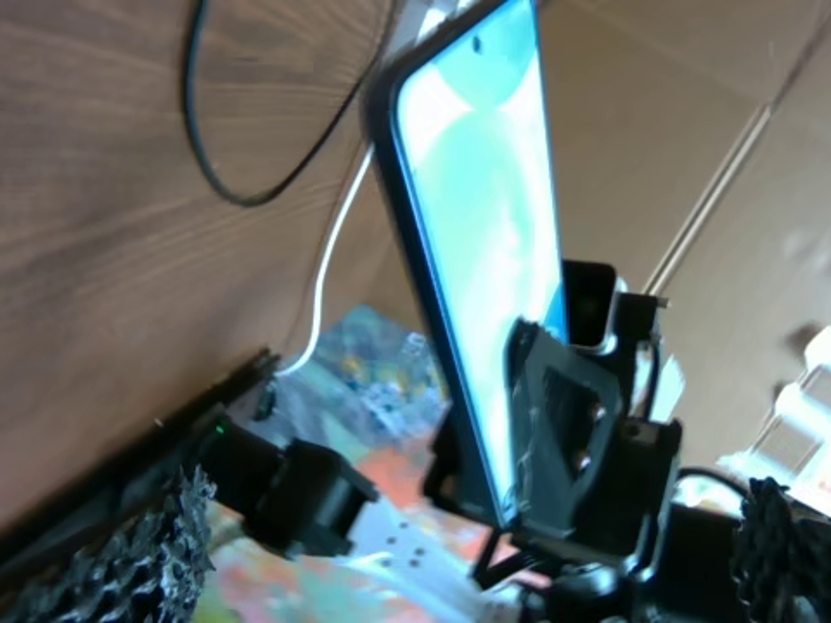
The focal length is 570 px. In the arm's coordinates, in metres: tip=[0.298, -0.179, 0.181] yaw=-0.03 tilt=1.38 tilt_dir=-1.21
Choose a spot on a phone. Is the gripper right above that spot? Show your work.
Phone: at (454, 111)
Where the gripper would land: left of the image
Offset right in the image ≈ 0.065 m
Offset up in the image ≈ -0.026 m
Image right, in the arm's axes = (cos(yaw), sin(yaw)) = (cos(-0.03), sin(-0.03)) = (1.000, -0.030)
Image up, in the arm's axes = (-sin(yaw), cos(yaw)) = (0.030, 1.000)
Move = offset right · image right + offset up · image up = 0.065 · (1.000, -0.030) + (-0.026) · (0.030, 1.000) = (0.064, -0.028) m
Target = tip + move = (0.298, -0.179) + (0.064, -0.028) = (0.362, -0.207) m
Distance to move = √(0.064² + (-0.028)²) = 0.070 m
Lined up (within 0.02 m)? 0.070 ≥ 0.02, so no
